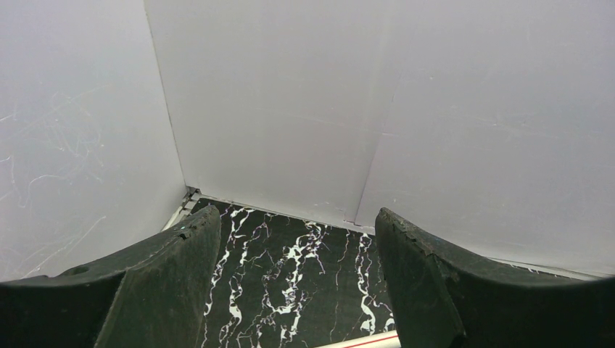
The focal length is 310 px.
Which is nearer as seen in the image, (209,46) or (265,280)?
(209,46)

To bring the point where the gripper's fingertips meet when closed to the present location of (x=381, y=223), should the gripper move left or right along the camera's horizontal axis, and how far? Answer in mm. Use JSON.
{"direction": "right", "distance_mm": 37}

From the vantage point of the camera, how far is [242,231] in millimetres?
640

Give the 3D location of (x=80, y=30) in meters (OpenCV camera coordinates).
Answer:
(-0.279, -0.185, 0.389)

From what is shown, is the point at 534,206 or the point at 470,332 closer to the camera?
the point at 470,332

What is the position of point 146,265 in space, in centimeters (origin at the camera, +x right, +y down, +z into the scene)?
(-4.0, 2.3, 8.0)

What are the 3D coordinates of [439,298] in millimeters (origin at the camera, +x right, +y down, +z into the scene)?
(36, 31, 80)

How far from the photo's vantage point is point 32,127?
0.358 metres

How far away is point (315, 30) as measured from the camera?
456 millimetres

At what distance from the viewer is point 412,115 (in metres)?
0.503

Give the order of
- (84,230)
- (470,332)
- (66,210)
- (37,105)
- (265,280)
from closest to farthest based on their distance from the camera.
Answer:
(470,332) → (37,105) → (66,210) → (84,230) → (265,280)

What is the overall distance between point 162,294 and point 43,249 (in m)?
0.439

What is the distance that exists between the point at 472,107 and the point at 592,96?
0.496 ft

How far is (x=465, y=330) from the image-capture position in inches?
2.67

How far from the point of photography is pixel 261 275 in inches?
22.26

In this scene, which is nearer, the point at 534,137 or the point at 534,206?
the point at 534,137

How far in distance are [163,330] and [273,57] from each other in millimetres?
469

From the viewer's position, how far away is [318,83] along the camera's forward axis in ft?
1.652

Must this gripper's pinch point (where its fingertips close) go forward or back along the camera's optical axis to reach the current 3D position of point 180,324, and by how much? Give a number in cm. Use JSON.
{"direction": "back", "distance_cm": 4.9}

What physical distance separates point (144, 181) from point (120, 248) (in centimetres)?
12.6

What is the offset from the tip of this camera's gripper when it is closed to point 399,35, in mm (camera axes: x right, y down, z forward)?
(139, -217, 287)

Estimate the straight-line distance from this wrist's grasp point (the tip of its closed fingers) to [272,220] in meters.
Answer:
0.528

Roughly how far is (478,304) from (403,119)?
48.2 cm

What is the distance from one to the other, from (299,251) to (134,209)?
0.318 meters

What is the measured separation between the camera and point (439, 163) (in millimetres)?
545

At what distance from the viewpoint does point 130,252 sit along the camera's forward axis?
0.090 m

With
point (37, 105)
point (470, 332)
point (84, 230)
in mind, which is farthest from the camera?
point (84, 230)
